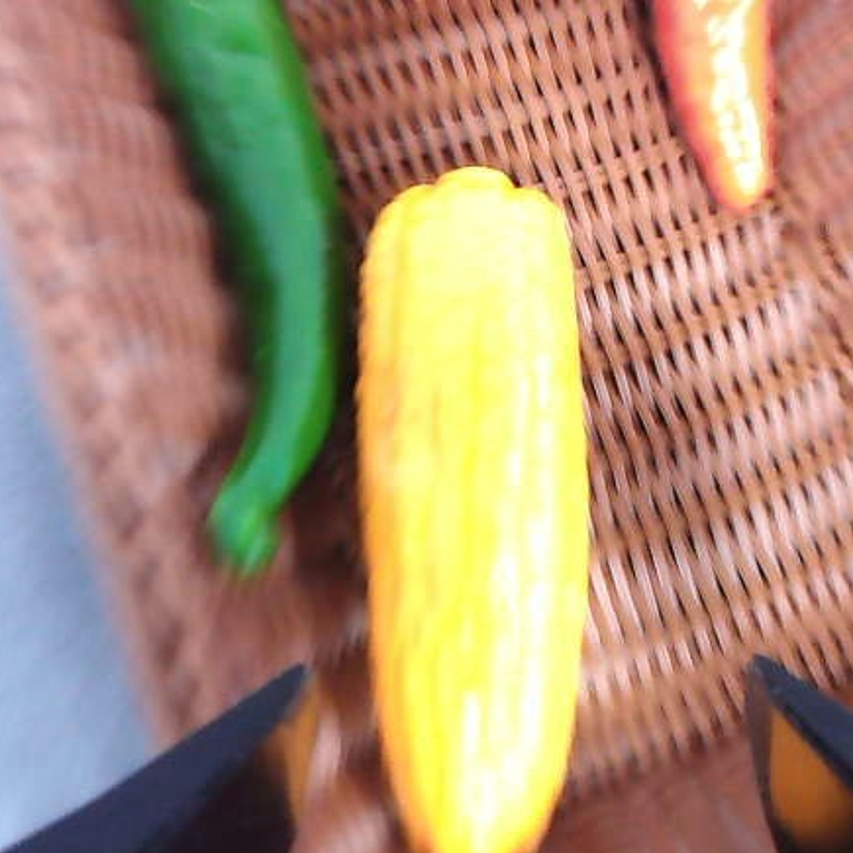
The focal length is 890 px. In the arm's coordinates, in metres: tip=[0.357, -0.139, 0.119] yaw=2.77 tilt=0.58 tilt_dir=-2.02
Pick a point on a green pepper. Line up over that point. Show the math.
Green pepper: at (265, 257)
Spot straight below the gripper: (529, 681)
Gap right in the picture: about -0.057 m
Gap up in the picture: about 0.092 m
Picture right, in the arm's axes = (cos(yaw), sin(yaw)) = (cos(2.77), sin(2.77)) = (-0.932, 0.363)
Picture up, in the arm's axes = (-sin(yaw), cos(yaw)) = (-0.363, -0.932)
Move = gap right * picture right + gap up * picture up = -0.057 * (-0.932, 0.363) + 0.092 * (-0.363, -0.932) = (0.020, -0.106) m
New position = tip + move = (0.357, -0.139) + (0.020, -0.106) = (0.377, -0.245) m
Length of the move = sqrt(0.020^2 + (-0.106)^2) = 0.108 m
Lined up already (within 0.02 m)? 0.108 >= 0.02, so no
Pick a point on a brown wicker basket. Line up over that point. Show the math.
Brown wicker basket: at (814, 432)
Spot straight below the gripper: (529, 681)
Gap right in the picture: about 0.072 m
Gap up in the picture: about 0.058 m
Picture right, in the arm's axes = (cos(yaw), sin(yaw)) = (cos(2.77), sin(2.77)) = (-0.932, 0.363)
Picture up, in the arm's axes = (-sin(yaw), cos(yaw)) = (-0.363, -0.932)
Move = gap right * picture right + gap up * picture up = 0.072 * (-0.932, 0.363) + 0.058 * (-0.363, -0.932) = (-0.088, -0.028) m
New position = tip + move = (0.357, -0.139) + (-0.088, -0.028) = (0.269, -0.167) m
Length of the move = sqrt((-0.088)^2 + (-0.028)^2) = 0.092 m
Lined up already (within 0.02 m)? 0.092 >= 0.02, so no
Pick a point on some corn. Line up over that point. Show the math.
Corn: at (473, 508)
Spot straight below the gripper: (529, 681)
Gap right in the picture: about -0.010 m
Gap up in the picture: about 0.031 m
Picture right, in the arm's axes = (cos(yaw), sin(yaw)) = (cos(2.77), sin(2.77)) = (-0.932, 0.363)
Picture up, in the arm's axes = (-sin(yaw), cos(yaw)) = (-0.363, -0.932)
Move = gap right * picture right + gap up * picture up = -0.010 * (-0.932, 0.363) + 0.031 * (-0.363, -0.932) = (-0.002, -0.033) m
New position = tip + move = (0.357, -0.139) + (-0.002, -0.033) = (0.355, -0.172) m
Length of the move = sqrt((-0.002)^2 + (-0.033)^2) = 0.033 m
Lined up already (within 0.02 m)? 0.033 >= 0.02, so no
